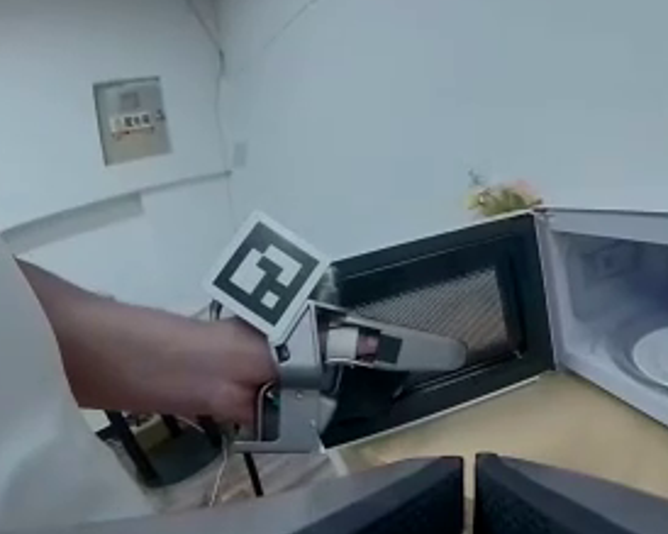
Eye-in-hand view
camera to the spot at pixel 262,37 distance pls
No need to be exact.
The spot at pixel 262,37 sits about 219 cm away.

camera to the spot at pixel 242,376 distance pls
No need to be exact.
The spot at pixel 242,376 sits about 26 cm away.

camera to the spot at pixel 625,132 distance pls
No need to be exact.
The spot at pixel 625,132 sits about 78 cm away.

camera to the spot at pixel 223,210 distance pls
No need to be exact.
The spot at pixel 223,210 sits about 286 cm away.

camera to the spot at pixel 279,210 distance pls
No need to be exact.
The spot at pixel 279,210 sits about 245 cm away.

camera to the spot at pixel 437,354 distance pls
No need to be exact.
The spot at pixel 437,354 sits about 26 cm away.

